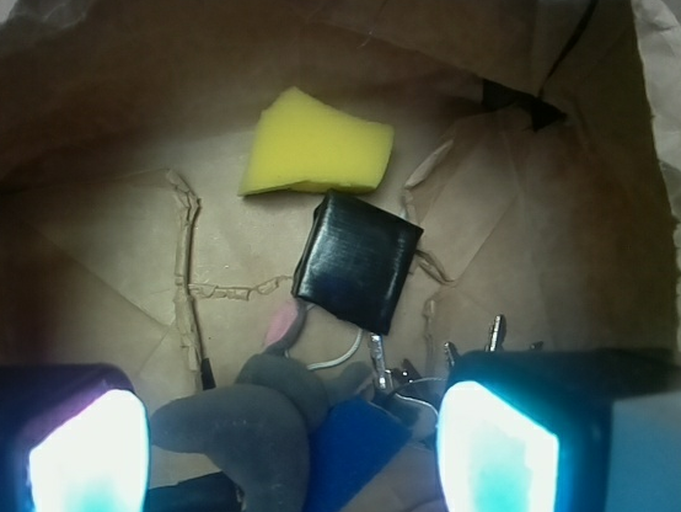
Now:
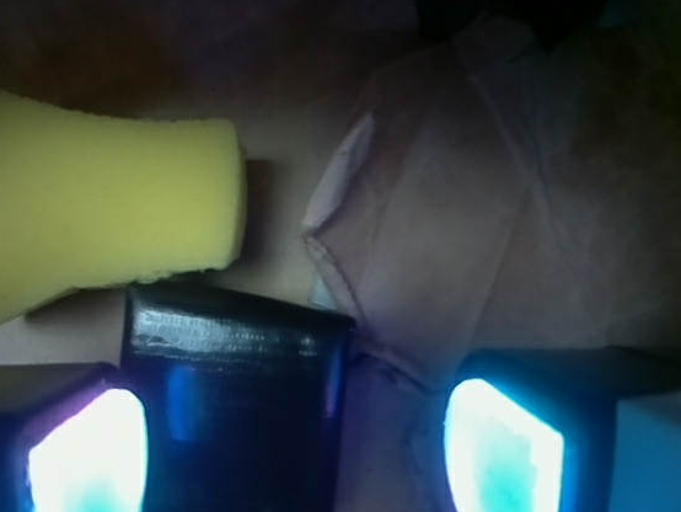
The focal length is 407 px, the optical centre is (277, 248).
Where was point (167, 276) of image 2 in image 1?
[349, 186]
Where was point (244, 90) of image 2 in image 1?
[386, 110]
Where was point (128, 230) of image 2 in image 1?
[339, 162]
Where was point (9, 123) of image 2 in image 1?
[298, 102]
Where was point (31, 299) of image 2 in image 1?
[290, 180]
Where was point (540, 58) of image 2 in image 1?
[535, 132]
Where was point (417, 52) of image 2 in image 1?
[478, 114]
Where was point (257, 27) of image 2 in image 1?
[402, 81]
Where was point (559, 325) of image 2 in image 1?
[517, 266]
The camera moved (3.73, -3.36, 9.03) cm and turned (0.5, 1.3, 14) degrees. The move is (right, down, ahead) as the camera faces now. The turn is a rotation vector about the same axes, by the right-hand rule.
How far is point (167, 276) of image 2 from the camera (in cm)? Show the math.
Match in image 1: (349, 186)
Lens distortion: small
Corrected for the turn = (349, 186) rotated by (-0.5, -1.3, -14) degrees = (323, 175)
Disparity in x = 323 - 167 = 156 px
Pixels from centre = 323 - 277 = 46 px
Depth = (focal length * move right - pixels from centre * move ahead) / disparity = (407 * 3.73 - 46 * 9.03) / 156 = (1518.11 - 415.38) / 156 = 1102.73 / 156 = 7.1 cm
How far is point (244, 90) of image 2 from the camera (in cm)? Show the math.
Match in image 1: (386, 110)
Lens distortion: small
Corrected for the turn = (386, 110) rotated by (-0.5, -1.3, -14) degrees = (340, 94)
Disparity in x = 340 - 244 = 96 px
Pixels from centre = 340 - 277 = 63 px
Depth = (focal length * move right - pixels from centre * move ahead) / disparity = (407 * 3.73 - 63 * 9.03) / 96 = (1518.11 - 568.89) / 96 = 949.22 / 96 = 9.9 cm
